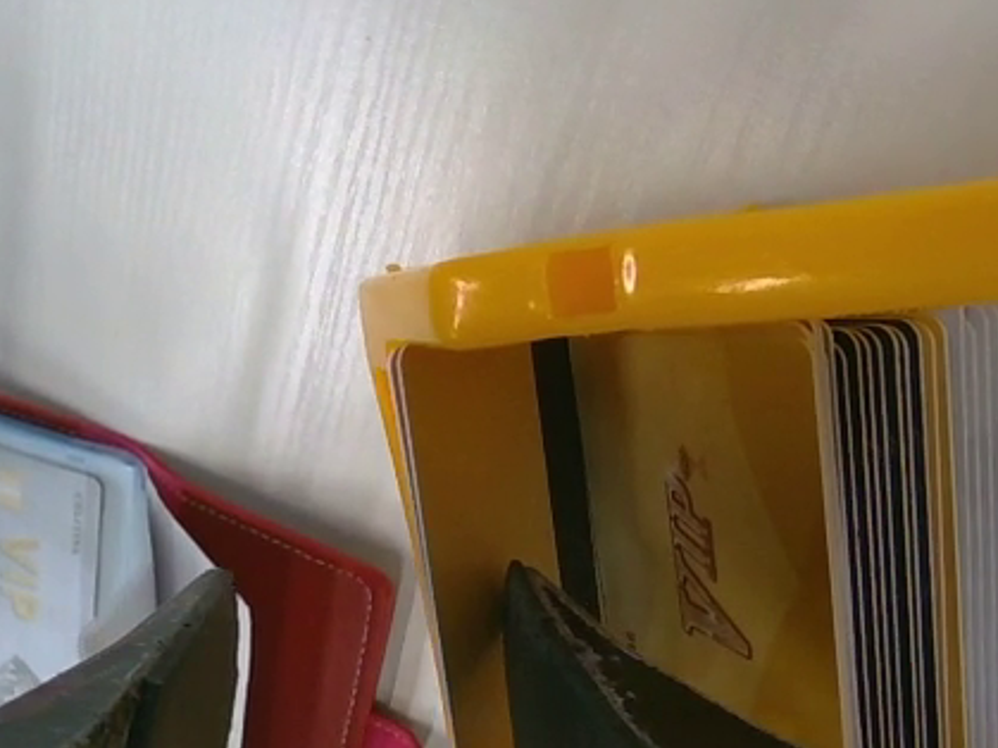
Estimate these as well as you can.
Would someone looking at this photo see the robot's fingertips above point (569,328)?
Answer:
no
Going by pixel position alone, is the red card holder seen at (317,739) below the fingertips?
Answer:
yes
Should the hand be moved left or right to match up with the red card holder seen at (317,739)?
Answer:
left
